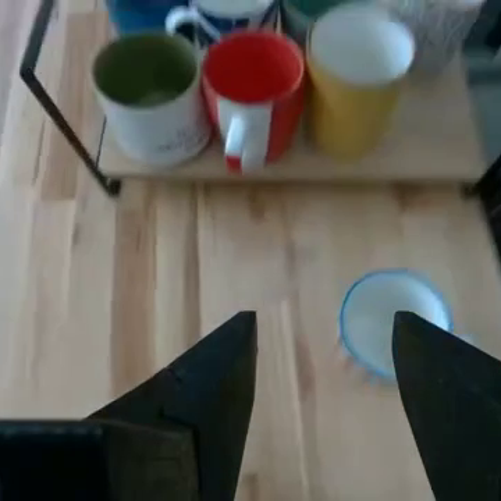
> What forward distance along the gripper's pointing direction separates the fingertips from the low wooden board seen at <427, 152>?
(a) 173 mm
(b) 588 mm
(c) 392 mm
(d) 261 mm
c
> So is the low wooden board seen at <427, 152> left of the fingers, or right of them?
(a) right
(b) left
a
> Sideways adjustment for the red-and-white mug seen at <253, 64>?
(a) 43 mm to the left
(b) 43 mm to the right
a
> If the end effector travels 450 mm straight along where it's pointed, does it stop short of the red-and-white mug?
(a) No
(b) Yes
a
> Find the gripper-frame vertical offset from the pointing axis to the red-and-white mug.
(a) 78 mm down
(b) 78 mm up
b
